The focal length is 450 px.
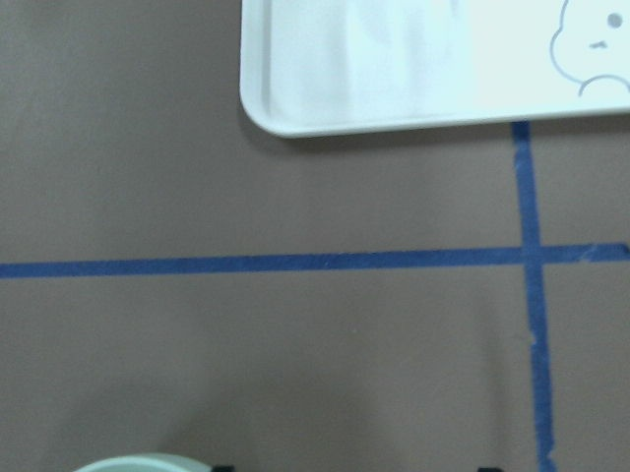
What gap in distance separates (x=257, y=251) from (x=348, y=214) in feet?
0.20

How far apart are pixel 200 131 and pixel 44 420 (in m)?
0.20

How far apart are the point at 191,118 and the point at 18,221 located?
0.14 metres

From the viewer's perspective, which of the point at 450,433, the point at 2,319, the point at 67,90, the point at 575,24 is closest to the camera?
the point at 450,433

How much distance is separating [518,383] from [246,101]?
0.22 m

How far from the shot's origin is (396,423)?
247 mm

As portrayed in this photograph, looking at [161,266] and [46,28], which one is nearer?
[161,266]

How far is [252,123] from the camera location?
29.0cm

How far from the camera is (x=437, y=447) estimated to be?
9.53 inches

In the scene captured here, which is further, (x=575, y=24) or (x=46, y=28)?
(x=46, y=28)

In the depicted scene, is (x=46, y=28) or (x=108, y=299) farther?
(x=46, y=28)

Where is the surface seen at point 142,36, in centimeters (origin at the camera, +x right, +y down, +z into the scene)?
(-12.0, -13.6, 31.3)

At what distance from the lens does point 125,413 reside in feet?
0.89

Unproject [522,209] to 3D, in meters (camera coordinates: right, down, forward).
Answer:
(0.115, -0.014, 0.254)

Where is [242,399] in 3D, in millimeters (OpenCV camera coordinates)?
(-42, 95, 263)

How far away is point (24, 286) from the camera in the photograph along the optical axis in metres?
0.30

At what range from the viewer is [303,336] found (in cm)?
26.3

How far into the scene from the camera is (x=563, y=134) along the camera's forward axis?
10.13 inches

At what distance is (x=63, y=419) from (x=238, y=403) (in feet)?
0.37

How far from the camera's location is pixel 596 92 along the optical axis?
0.836ft

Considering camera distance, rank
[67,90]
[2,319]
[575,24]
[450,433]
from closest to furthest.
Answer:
[450,433]
[575,24]
[2,319]
[67,90]

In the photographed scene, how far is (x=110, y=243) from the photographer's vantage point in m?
0.29

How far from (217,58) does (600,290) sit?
0.27 meters
